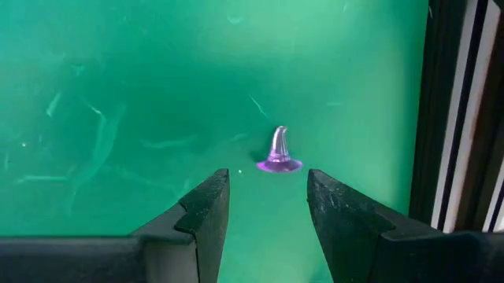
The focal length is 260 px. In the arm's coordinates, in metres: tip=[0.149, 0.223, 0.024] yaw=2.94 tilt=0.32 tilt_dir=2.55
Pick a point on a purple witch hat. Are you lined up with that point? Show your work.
Purple witch hat: at (277, 153)
Going straight down, the gripper lands at: (255, 152)
Gap right in the image: about 0.012 m
Gap up in the image: about -0.002 m
Image right, in the arm's axes = (cos(yaw), sin(yaw)) = (cos(2.94), sin(2.94)) = (-0.980, 0.200)
Image up, in the arm's axes = (-sin(yaw), cos(yaw)) = (-0.200, -0.980)
Move = gap right * image right + gap up * image up = 0.012 * (-0.980, 0.200) + (-0.002) * (-0.200, -0.980) = (-0.011, 0.004) m
Goal = tip + move = (0.149, 0.223) + (-0.011, 0.004) = (0.138, 0.227) m
Distance to move = sqrt((-0.011)^2 + 0.004^2) = 0.012 m
Lined up (within 0.02 m)? 0.012 < 0.02, so yes
